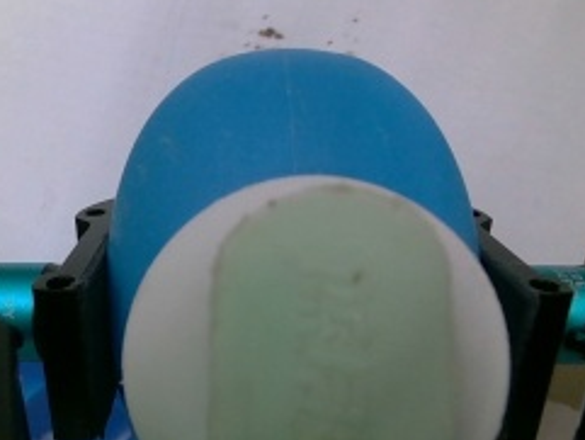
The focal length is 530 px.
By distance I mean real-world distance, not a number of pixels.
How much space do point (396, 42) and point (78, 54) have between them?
8.60 inches

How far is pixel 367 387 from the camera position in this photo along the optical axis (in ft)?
0.206

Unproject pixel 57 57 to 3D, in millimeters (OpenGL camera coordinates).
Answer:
(-168, 116, -359)

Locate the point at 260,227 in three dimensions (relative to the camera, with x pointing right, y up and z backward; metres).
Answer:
(-0.004, -0.001, -0.064)

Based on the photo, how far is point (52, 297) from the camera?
7.6 cm

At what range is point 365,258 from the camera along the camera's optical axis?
0.213ft

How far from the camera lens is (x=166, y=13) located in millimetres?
358

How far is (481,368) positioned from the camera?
2.69 inches

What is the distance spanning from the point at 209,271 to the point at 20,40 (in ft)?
1.230

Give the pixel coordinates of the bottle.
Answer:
[287,190]

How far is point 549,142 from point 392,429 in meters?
0.338

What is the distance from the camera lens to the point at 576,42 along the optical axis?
0.354 metres

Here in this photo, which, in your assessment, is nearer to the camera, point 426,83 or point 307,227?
point 307,227

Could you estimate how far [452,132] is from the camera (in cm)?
35.7

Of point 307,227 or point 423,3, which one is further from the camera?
point 423,3

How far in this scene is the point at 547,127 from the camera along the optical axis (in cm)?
35.6

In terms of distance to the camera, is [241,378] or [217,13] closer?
[241,378]
